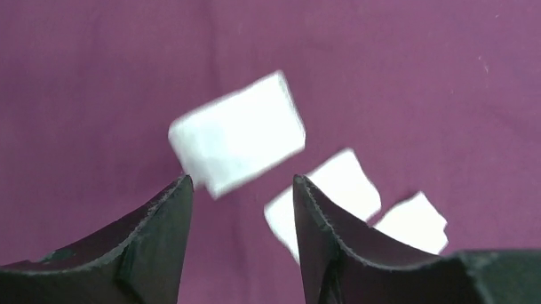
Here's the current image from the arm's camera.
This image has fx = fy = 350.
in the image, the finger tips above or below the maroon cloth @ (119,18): Below
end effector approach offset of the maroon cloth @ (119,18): 85mm
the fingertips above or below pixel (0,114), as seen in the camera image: Below
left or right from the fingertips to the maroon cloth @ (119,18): Left
